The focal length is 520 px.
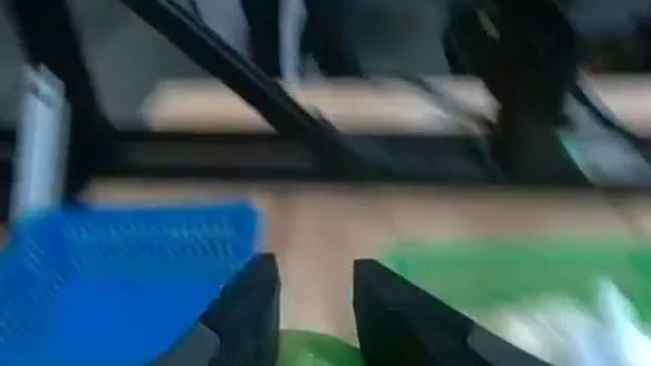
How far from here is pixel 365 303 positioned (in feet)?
0.306

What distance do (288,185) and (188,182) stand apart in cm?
8.7

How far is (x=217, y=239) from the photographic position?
0.323 metres

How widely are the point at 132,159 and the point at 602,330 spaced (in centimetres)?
36.8

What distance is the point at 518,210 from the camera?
401 millimetres

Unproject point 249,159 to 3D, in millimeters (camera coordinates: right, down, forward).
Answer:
(-66, -20, 436)

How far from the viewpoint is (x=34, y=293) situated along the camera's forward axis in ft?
1.009

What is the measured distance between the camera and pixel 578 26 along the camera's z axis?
316mm

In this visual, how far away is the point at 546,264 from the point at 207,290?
0.204m

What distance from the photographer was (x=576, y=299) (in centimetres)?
30.1

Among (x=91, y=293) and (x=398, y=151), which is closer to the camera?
(x=91, y=293)

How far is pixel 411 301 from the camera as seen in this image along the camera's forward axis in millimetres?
85

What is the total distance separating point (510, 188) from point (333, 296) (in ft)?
0.566

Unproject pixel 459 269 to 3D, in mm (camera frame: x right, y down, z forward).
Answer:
(72, 48, 289)

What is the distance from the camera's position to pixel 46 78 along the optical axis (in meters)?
0.379

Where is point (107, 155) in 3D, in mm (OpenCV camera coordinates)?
(-193, -25, 436)

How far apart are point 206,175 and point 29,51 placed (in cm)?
16.7

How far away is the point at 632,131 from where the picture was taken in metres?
0.474

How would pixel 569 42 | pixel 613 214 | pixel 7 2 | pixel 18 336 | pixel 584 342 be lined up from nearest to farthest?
pixel 584 342 < pixel 18 336 < pixel 569 42 < pixel 7 2 < pixel 613 214

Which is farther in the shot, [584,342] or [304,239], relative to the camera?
[304,239]

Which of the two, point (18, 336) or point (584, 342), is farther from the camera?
point (18, 336)

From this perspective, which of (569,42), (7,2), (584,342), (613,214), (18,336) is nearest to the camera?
(584,342)

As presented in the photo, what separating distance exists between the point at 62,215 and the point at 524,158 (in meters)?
0.330
